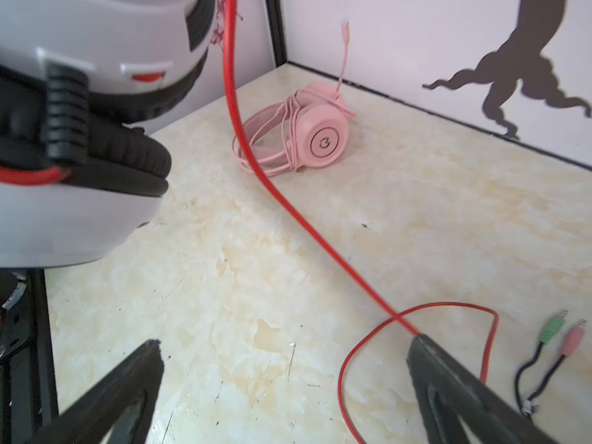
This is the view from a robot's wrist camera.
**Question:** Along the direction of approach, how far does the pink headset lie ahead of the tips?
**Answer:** 14.0 inches

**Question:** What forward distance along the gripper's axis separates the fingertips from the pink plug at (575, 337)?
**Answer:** 4.1 inches

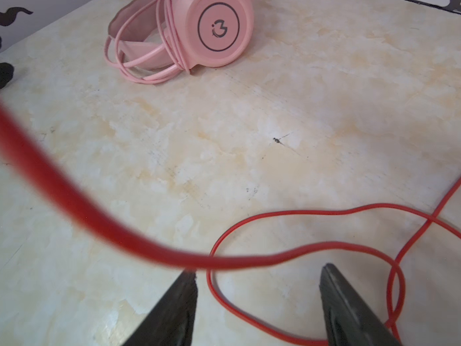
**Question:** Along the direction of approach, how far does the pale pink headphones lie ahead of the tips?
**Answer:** 8.8 inches

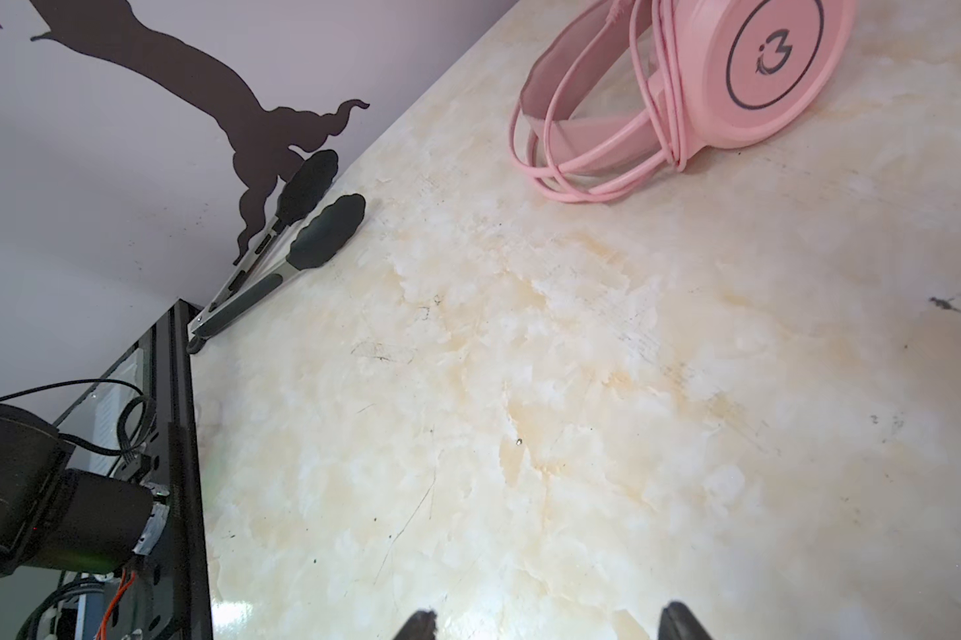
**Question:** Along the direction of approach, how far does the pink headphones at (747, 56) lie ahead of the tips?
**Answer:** 8.3 inches

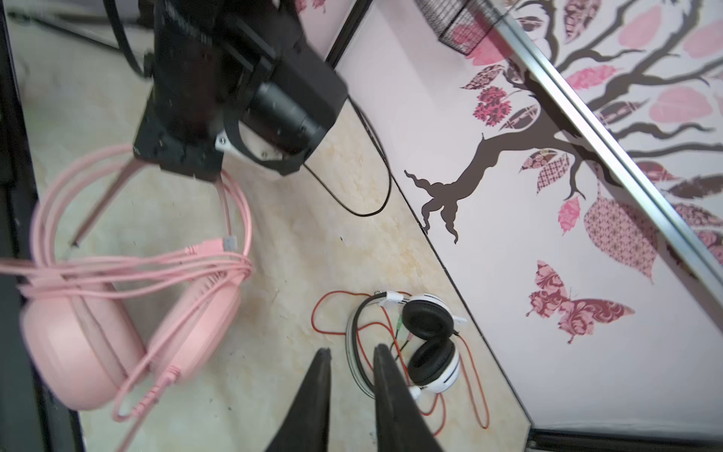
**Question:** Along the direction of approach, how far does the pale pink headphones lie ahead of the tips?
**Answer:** 2.3 inches

